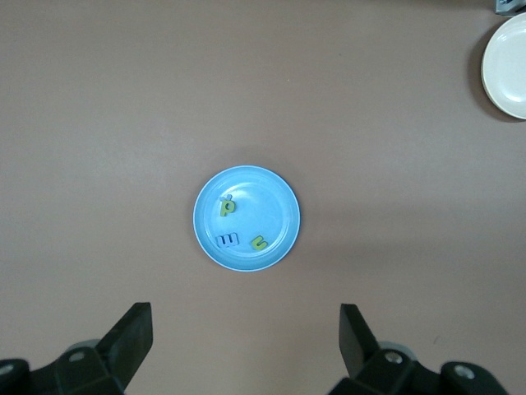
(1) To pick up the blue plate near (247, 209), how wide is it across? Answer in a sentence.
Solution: In reality, the blue plate near (247, 209) is 200 millimetres wide.
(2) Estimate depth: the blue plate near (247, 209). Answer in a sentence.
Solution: The range from the camera to the blue plate near (247, 209) is 618 millimetres.
